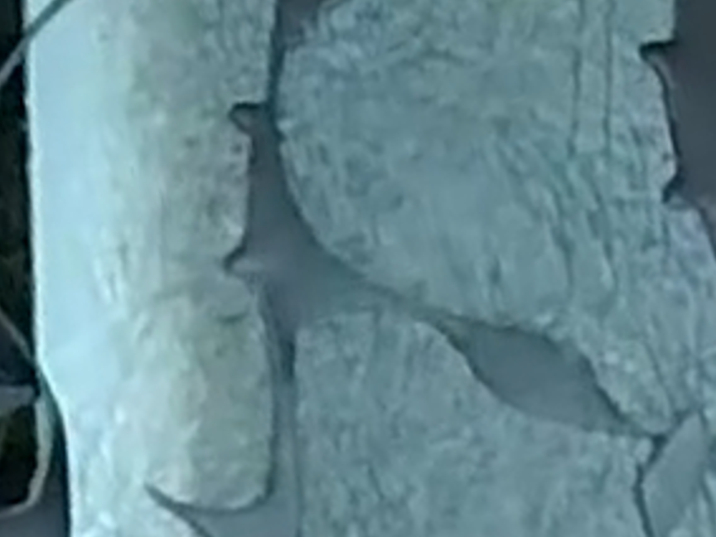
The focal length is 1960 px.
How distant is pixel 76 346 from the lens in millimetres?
372

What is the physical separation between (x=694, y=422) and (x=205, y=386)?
3.69 inches

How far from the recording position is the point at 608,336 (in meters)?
0.392

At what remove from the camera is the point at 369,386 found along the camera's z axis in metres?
0.383

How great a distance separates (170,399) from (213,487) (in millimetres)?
19

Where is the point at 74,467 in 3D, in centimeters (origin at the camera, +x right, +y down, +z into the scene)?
(-5.3, 3.7, 36.4)

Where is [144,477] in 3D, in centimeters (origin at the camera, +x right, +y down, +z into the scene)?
(-4.0, 3.9, 36.7)

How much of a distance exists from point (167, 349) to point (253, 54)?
2.71 inches

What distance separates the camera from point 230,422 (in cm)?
37.5

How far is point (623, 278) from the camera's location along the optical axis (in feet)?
1.315

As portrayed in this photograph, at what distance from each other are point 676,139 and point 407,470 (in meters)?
0.092

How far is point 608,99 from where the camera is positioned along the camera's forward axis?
414mm

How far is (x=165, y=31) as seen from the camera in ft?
1.332

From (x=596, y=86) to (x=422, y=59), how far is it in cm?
3.6

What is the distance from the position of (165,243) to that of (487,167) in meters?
0.070

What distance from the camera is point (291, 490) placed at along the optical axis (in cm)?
37.2

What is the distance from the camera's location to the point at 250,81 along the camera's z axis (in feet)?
1.329

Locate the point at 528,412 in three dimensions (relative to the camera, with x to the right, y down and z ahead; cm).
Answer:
(3.2, 2.7, 38.5)
